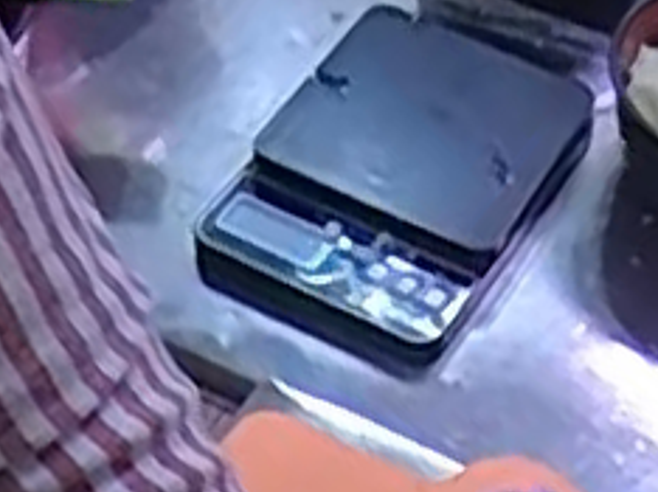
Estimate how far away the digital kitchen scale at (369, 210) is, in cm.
78.0
